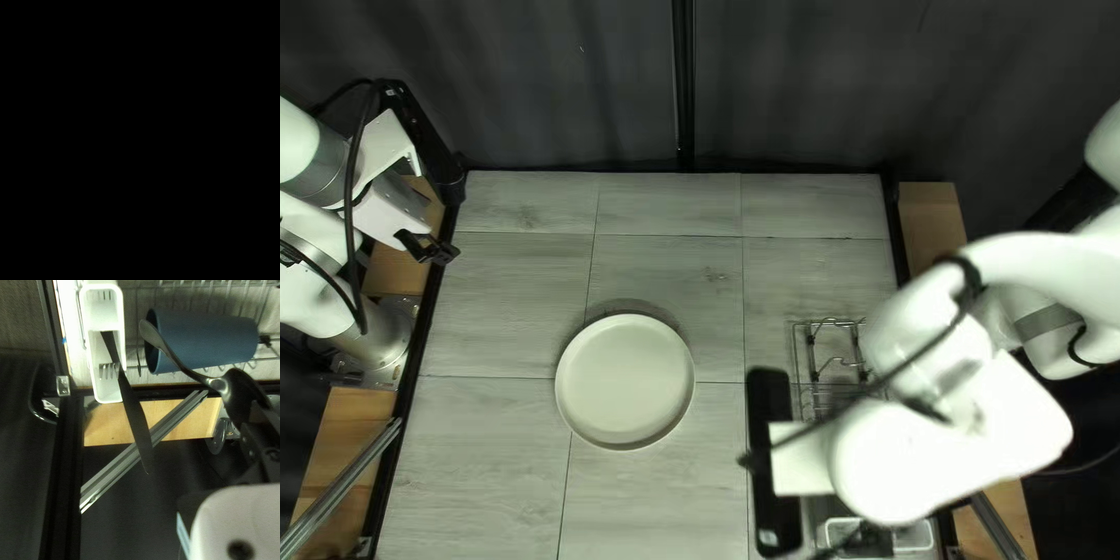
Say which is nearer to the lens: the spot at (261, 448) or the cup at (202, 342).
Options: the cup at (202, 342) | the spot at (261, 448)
the spot at (261, 448)
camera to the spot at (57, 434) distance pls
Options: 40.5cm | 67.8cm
40.5cm
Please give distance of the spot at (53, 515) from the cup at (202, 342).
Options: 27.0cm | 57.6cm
27.0cm
